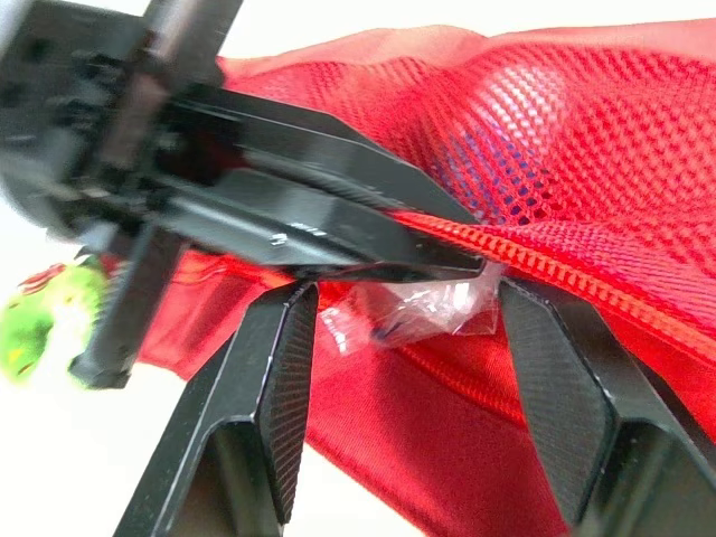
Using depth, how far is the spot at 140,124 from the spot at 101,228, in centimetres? 2.7 centimetres
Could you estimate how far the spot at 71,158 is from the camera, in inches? 3.2 inches
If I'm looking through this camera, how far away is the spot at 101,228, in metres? 0.098 metres
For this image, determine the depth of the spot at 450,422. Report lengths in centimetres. 12.4 centimetres
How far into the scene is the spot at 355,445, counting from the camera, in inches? 5.1 inches
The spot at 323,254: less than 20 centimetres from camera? yes
